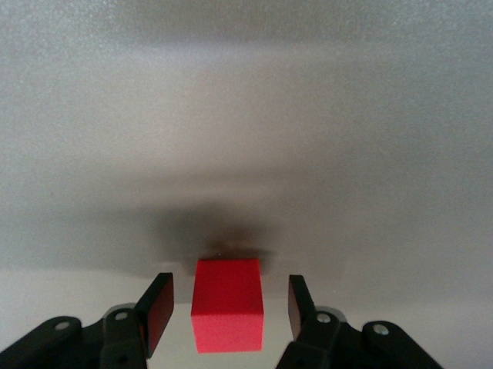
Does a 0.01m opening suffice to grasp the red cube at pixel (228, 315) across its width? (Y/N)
N
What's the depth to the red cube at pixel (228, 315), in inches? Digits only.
5.6
